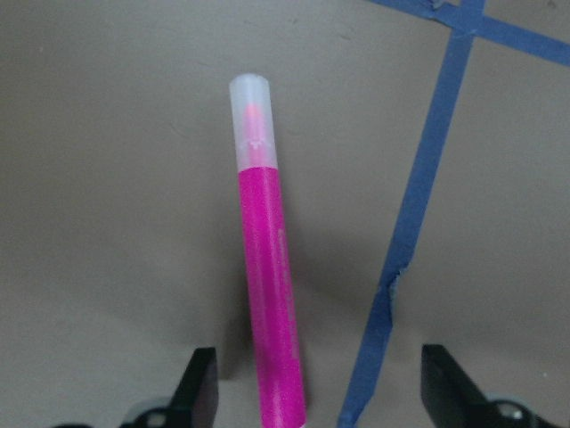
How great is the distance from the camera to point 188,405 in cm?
11.4

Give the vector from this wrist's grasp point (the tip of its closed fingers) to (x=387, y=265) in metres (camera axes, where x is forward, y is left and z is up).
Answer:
(0.003, -0.028, 0.038)

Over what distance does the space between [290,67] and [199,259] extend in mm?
86

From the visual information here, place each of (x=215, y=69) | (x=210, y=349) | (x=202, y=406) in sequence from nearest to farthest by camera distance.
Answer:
(x=202, y=406) < (x=210, y=349) < (x=215, y=69)

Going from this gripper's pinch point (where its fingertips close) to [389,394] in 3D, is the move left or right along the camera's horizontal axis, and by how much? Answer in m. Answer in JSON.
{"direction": "right", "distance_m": 0.028}

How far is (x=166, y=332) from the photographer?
6.22 inches

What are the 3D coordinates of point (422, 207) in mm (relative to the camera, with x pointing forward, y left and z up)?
(166, -54, 3)

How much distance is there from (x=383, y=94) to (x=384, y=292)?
0.080m

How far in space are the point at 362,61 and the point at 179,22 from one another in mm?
78

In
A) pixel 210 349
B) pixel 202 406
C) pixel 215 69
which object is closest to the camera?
pixel 202 406

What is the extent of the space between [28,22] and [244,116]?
0.328 ft

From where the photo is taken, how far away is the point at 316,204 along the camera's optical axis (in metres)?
0.165

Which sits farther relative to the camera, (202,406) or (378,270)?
(378,270)

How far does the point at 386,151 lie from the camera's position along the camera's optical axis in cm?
16.8

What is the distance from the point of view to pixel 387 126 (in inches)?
6.67

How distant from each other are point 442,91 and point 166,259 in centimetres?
13.1

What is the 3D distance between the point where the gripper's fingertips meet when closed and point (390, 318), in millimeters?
33

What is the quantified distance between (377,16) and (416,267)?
10.6 centimetres

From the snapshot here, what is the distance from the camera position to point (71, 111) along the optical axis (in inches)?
6.54

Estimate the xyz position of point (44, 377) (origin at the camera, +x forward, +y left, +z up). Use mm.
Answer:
(155, 91, -61)

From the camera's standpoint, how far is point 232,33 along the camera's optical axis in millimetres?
172

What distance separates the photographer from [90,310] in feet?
0.519

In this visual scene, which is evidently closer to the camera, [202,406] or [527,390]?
[202,406]

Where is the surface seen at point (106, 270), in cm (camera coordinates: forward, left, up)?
(16.0, 7.0, -2.2)

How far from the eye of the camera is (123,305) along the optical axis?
15.9cm
